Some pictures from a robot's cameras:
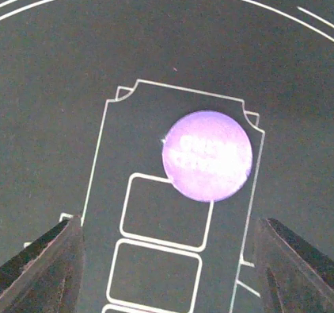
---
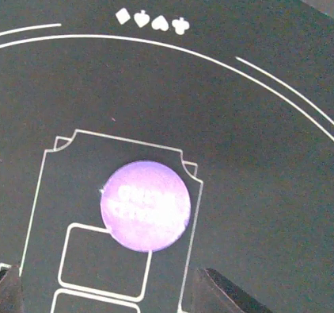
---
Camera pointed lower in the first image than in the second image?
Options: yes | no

yes

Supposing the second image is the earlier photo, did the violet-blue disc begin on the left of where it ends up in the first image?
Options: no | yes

yes

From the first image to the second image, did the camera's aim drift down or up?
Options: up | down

up

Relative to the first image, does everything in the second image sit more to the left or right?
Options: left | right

left

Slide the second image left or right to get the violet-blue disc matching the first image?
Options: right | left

right

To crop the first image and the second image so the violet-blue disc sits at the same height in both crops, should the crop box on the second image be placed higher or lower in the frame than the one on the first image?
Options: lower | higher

lower

